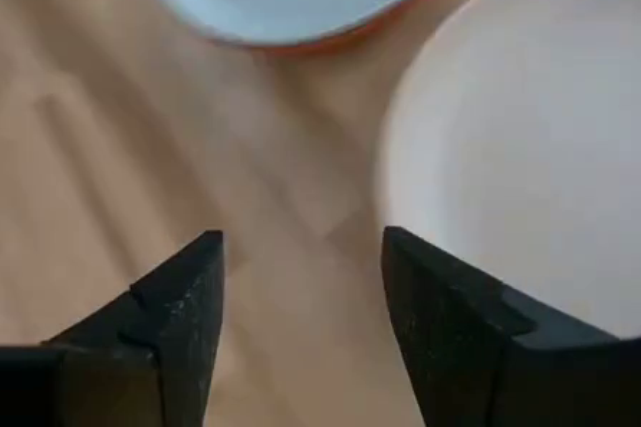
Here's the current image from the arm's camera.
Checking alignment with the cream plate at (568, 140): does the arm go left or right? Right, that's it.
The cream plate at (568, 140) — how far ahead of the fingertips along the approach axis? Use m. I'd say 0.093 metres.
